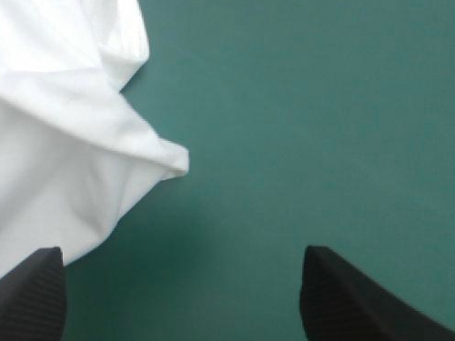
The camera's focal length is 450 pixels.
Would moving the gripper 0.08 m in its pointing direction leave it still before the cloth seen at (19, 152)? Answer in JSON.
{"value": false}
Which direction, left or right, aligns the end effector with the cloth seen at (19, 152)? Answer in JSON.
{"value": "left"}
